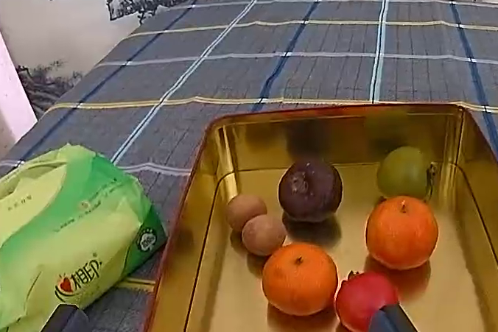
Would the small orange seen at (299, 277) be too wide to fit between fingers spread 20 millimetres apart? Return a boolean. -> true
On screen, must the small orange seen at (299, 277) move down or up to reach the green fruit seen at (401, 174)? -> up
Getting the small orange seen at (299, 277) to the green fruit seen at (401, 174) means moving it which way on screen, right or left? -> right
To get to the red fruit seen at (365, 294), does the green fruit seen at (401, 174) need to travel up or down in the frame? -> down
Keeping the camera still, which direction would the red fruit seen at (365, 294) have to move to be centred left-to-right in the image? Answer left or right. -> left
